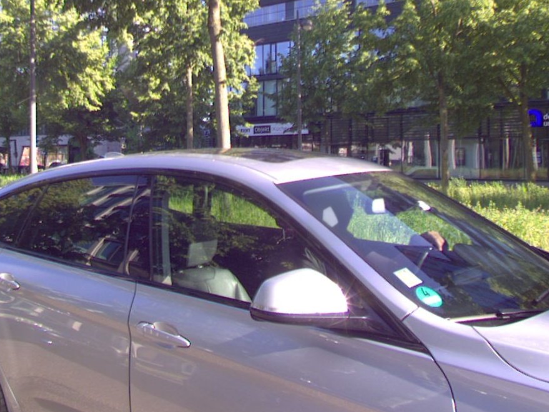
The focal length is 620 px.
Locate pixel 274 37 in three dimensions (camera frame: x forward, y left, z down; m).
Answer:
(50.86, 0.04, -13.44)

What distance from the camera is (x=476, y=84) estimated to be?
2821 centimetres

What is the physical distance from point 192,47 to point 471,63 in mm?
11972

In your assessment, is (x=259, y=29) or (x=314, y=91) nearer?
(x=314, y=91)

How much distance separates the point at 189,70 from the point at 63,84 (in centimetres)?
833

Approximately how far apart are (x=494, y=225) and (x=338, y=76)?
30.1 metres

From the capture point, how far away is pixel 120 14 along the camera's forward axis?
11.0m

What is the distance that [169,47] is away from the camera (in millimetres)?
22883

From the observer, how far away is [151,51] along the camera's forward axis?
2439cm

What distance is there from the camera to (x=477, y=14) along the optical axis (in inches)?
771

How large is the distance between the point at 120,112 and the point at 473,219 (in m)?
37.9

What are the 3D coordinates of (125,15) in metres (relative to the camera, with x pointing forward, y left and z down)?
(11.10, 2.76, -3.42)

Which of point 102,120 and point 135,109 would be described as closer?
point 135,109

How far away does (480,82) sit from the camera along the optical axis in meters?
28.4

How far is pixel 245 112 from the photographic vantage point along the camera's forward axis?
127 feet

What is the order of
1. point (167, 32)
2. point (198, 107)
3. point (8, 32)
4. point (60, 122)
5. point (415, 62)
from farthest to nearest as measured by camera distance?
point (60, 122), point (198, 107), point (8, 32), point (167, 32), point (415, 62)

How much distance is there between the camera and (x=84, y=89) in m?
32.1

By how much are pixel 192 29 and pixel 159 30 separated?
5.97 ft

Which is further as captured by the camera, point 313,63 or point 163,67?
point 313,63

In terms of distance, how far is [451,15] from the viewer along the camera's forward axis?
18.0 meters

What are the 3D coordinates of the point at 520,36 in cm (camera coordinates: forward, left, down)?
(1846, -676, -464)

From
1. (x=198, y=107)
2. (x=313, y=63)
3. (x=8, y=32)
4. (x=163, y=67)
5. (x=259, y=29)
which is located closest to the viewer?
(x=163, y=67)

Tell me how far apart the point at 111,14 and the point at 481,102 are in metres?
20.2
